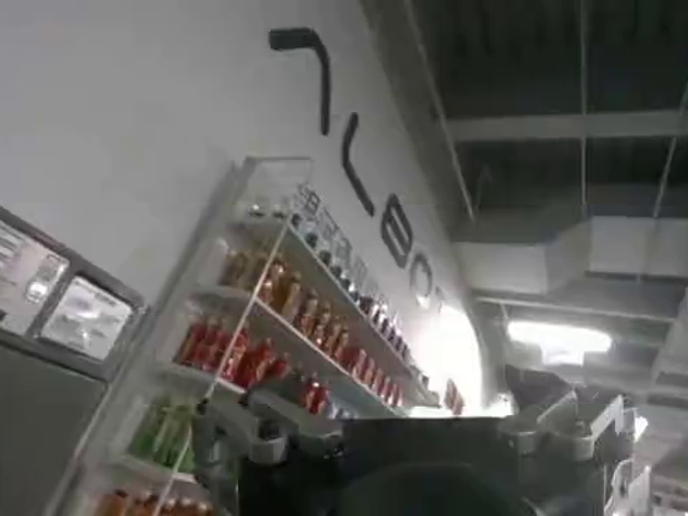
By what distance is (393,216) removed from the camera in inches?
142.93

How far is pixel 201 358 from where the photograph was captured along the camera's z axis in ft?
5.893

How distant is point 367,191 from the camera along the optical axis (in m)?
3.231

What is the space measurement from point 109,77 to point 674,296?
585.3cm

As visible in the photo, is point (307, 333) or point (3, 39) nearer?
point (3, 39)

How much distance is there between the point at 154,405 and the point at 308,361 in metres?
0.738

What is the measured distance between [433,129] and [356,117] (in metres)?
1.489

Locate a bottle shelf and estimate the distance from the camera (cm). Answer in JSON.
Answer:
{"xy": [254, 351], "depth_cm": 195.1}

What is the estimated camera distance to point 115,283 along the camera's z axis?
27.59 inches

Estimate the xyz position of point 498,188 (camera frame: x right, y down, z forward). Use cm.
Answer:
(173.8, -77.9, 509.7)

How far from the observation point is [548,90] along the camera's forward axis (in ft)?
12.153

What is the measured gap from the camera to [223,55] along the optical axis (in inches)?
78.34

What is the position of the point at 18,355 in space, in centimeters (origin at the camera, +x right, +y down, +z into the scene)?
(-39.2, 11.8, 59.3)

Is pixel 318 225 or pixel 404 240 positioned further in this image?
pixel 404 240

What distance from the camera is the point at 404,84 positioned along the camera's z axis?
362.9 centimetres

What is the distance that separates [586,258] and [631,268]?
0.505 metres

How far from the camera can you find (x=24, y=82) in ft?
4.463

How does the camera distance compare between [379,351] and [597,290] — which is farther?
[597,290]
